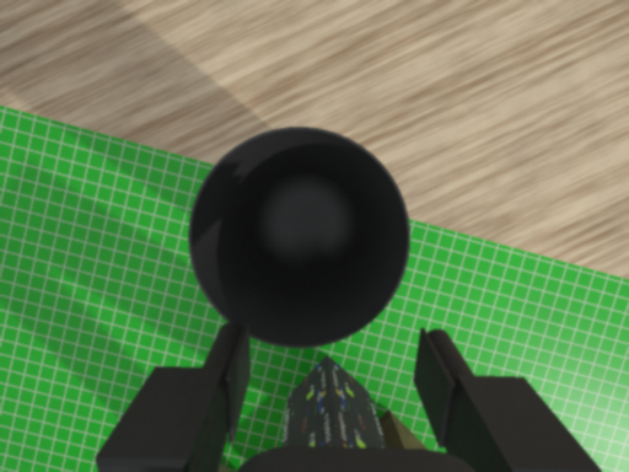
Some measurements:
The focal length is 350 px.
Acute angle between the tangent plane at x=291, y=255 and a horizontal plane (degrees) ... 0
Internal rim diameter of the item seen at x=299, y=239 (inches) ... 3.5
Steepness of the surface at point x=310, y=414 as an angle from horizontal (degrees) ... 90
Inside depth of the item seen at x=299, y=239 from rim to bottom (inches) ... 5.0
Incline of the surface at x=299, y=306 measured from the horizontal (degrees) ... 89
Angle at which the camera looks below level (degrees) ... 86
